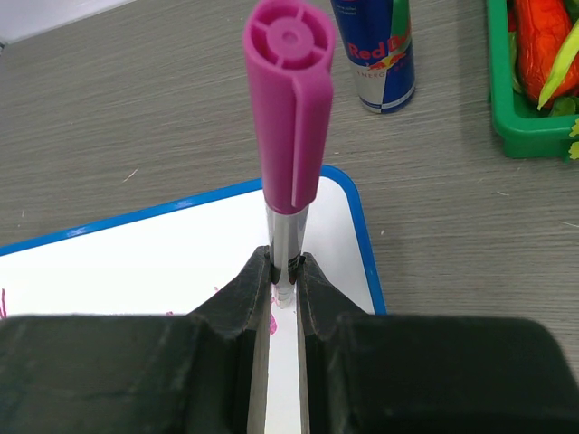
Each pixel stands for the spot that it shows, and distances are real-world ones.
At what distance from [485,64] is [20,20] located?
816 millimetres

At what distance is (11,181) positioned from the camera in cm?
51.7

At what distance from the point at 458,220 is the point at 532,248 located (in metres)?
0.052

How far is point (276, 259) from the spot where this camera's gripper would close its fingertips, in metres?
0.036

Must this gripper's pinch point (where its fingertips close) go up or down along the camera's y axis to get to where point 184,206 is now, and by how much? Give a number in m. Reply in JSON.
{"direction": "up", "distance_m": 0.023}

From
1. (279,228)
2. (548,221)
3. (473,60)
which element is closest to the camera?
(279,228)

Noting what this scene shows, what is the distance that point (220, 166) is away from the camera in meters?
0.382

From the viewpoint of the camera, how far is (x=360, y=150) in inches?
12.90

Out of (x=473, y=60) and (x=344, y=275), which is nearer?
(x=344, y=275)

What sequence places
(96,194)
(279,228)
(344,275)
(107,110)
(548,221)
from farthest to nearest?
(107,110) → (96,194) → (548,221) → (344,275) → (279,228)

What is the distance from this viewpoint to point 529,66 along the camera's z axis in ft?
0.835

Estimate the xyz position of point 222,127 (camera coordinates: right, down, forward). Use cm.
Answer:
(-7.8, -10.1, 40.1)

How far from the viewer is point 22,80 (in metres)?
0.613

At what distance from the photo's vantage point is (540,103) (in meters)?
0.213

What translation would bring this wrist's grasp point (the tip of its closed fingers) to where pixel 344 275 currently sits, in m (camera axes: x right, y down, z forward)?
(0.030, 0.012, 0.032)

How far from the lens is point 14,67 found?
64.1 centimetres

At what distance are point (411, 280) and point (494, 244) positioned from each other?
0.066 metres

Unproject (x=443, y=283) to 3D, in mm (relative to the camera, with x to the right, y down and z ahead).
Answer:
(114, 50, 263)

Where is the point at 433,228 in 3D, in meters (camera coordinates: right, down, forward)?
(0.113, 0.009, 0.279)

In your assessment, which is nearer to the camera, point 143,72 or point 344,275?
point 344,275

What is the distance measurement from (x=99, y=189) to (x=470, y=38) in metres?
0.443

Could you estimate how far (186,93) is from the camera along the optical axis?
442 millimetres

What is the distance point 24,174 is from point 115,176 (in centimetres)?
18.4

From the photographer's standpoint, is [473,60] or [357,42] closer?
[357,42]

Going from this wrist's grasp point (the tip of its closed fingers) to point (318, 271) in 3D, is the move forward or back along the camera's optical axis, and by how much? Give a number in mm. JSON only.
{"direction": "back", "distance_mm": 33}

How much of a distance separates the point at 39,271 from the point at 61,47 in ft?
1.823

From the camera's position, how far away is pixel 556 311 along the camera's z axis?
23.2cm
